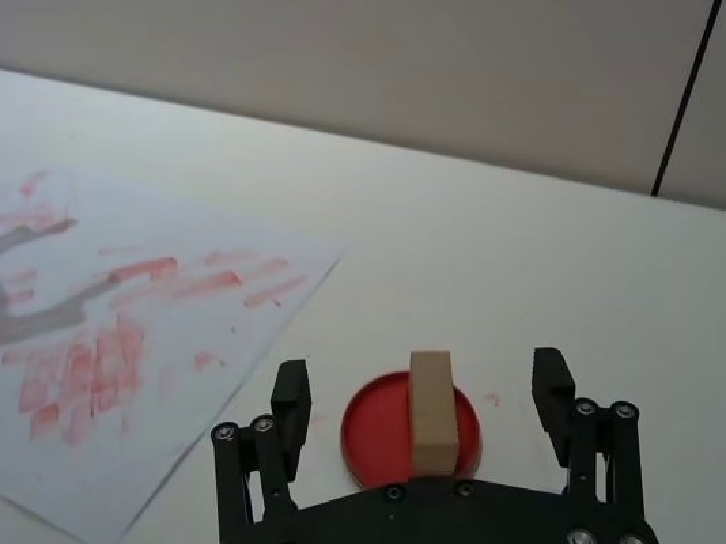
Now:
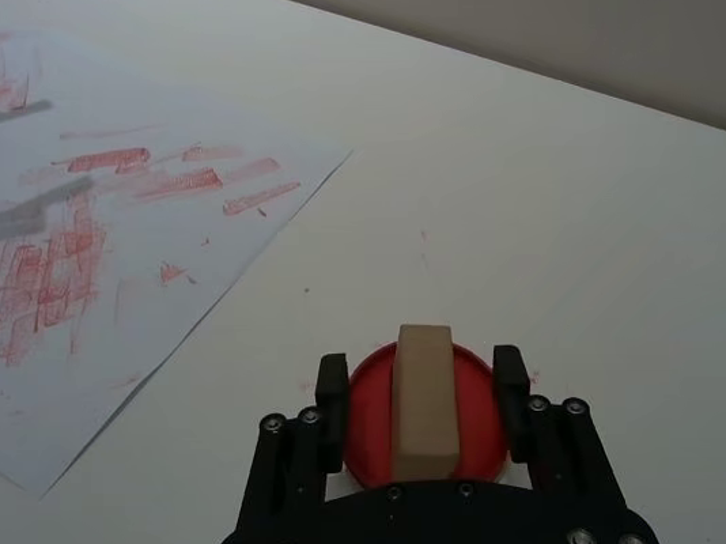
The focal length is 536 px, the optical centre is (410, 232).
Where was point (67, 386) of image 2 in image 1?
[123, 460]
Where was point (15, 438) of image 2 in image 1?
[83, 507]
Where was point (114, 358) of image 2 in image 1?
[162, 432]
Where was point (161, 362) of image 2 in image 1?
[202, 432]
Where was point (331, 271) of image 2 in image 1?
[338, 345]
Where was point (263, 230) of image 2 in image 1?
[278, 316]
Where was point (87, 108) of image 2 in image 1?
[119, 227]
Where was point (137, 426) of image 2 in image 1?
[187, 487]
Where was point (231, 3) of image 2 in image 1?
[234, 132]
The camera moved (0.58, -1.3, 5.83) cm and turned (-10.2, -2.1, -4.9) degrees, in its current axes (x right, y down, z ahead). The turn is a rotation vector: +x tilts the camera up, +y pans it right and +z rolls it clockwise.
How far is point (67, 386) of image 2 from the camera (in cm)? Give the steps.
Match in image 1: (123, 460)
Lens distortion: small
Corrected for the turn = (123, 460) rotated by (10.2, 2.1, 4.9) degrees = (149, 329)
Shift in x = 149 - 67 = 82 px
Pixels from centre = 149 - 410 = -261 px
Depth = (focal length * move right - pixels from centre * move ahead) / shift = (536 * 0.58 - (-261) * 5.83) / 82 = (310.88 - (-1521.63)) / 82 = 1832.51 / 82 = 22.3 cm
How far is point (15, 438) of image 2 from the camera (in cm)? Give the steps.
Match in image 1: (83, 507)
Lens distortion: small
Corrected for the turn = (83, 507) rotated by (10.2, 2.1, 4.9) degrees = (113, 366)
Shift in x = 113 - 15 = 98 px
Pixels from centre = 113 - 410 = -297 px
Depth = (focal length * move right - pixels from centre * move ahead) / shift = (536 * 0.58 - (-297) * 5.83) / 98 = (310.88 - (-1731.51)) / 98 = 2042.39 / 98 = 20.8 cm
